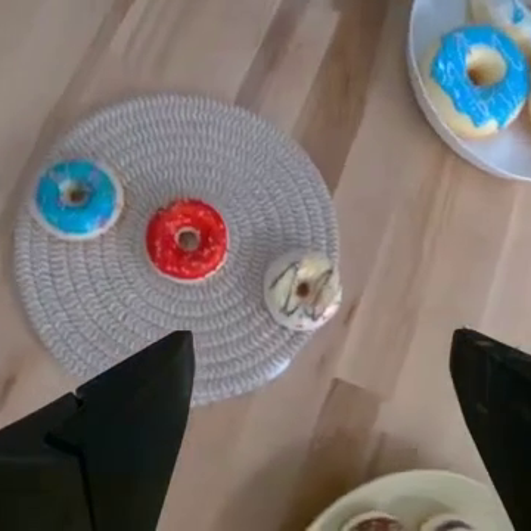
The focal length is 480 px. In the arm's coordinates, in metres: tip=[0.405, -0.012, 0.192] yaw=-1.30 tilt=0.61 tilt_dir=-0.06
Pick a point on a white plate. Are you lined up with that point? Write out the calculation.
White plate: at (511, 160)
Spot straight below the gripper: (233, 362)
Error right in the image ~ 0.200 m
Error up in the image ~ 0.147 m
Image right, in the arm's axes = (cos(yaw), sin(yaw)) = (cos(-1.30), sin(-1.30)) = (0.267, -0.964)
Image up, in the arm's axes = (-sin(yaw), cos(yaw)) = (0.964, 0.267)
Move = error right * image right + error up * image up = 0.200 * (0.267, -0.964) + 0.147 * (0.964, 0.267) = (0.195, -0.154) m
Target = tip + move = (0.405, -0.012) + (0.195, -0.154) = (0.600, -0.166) m
Length of the move = sqrt(0.195**2 + (-0.154)**2) = 0.248 m
Lined up (within 0.02 m)? 0.248 >= 0.02, so no
